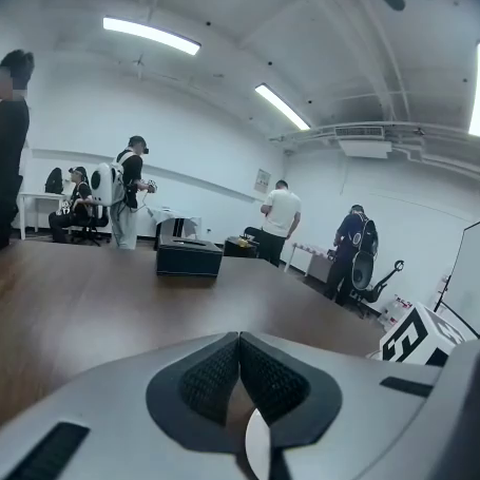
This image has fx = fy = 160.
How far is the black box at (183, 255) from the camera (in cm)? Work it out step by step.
Real size ≈ 20.2 cm
Opposite edges: (156, 255), (220, 257)
Size in pixels = √((220 - 156)² + (257 - 255)²) = 64 px
Depth = focal length × real size / size in pixels = 160 × 20.2 / 64 = 50.5 cm
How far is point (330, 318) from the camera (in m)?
0.469
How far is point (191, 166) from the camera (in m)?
2.526
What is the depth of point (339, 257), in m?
1.658
